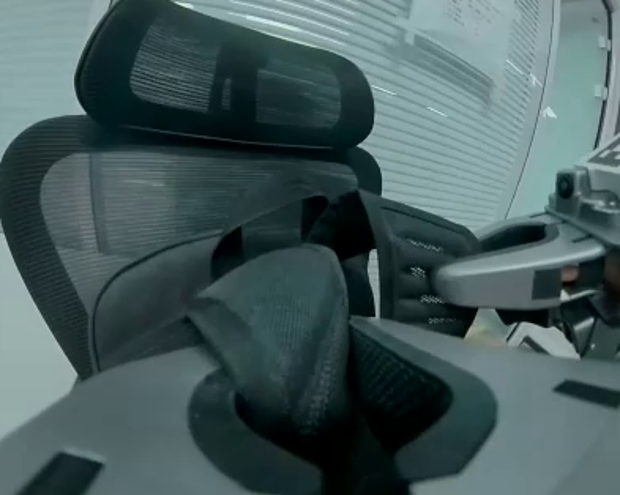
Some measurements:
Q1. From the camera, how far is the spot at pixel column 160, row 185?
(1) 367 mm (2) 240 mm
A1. (2)

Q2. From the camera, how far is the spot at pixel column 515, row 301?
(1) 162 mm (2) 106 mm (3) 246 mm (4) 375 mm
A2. (2)

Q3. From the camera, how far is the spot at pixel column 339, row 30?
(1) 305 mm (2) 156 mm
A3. (1)

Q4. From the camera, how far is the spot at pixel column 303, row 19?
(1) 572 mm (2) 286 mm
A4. (2)

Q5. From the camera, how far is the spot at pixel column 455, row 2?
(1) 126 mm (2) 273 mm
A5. (2)

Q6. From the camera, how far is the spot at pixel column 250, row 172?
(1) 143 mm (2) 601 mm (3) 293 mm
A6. (3)

